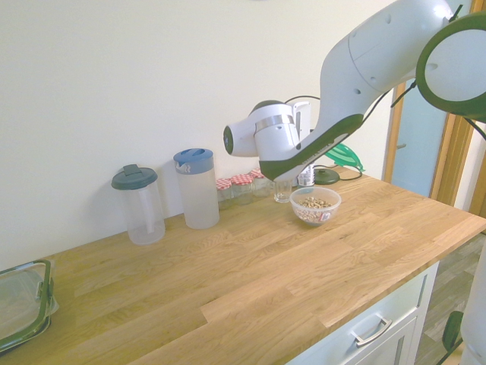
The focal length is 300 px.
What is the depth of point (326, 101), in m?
0.50
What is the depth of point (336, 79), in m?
0.47
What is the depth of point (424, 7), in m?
0.37
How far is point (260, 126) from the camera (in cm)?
65.1
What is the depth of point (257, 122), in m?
0.66
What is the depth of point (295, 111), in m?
0.79
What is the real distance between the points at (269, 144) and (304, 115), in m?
0.23
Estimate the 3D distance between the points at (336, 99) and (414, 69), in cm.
11.2
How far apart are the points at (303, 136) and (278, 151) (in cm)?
22.4
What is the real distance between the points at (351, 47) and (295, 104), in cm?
32.9
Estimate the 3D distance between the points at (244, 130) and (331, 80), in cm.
24.4
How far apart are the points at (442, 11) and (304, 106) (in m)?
0.44
